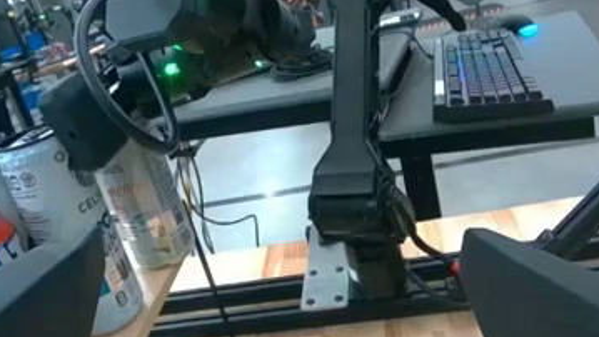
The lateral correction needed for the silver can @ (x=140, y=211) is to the left.
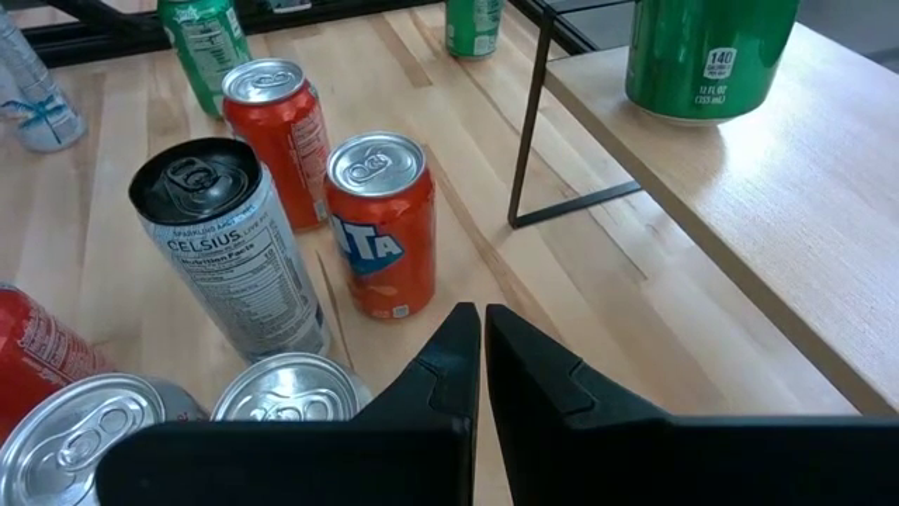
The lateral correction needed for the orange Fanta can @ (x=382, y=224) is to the left.
